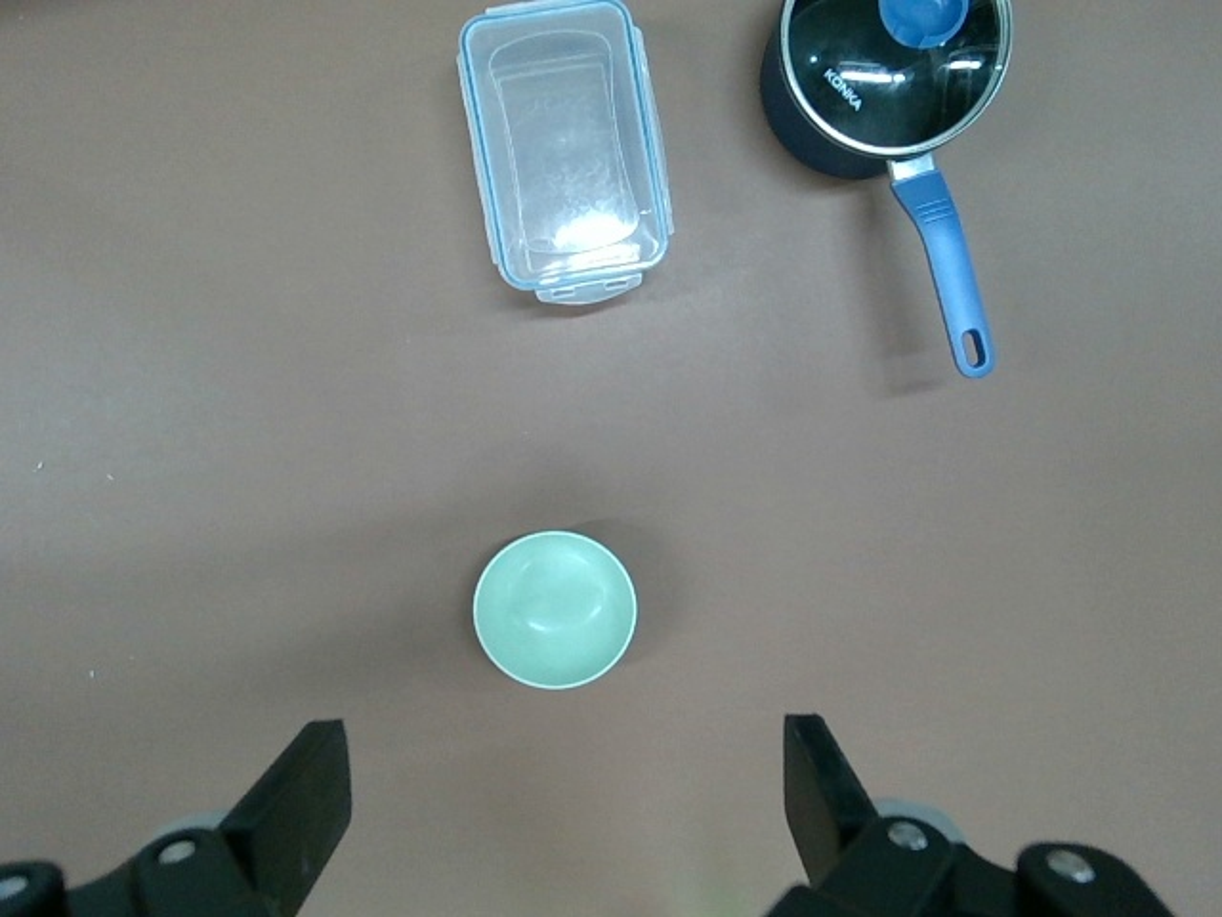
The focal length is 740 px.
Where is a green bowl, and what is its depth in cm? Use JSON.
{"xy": [554, 597], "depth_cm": 65.0}
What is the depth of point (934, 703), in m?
0.677
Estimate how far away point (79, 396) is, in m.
0.624
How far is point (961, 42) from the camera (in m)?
0.530
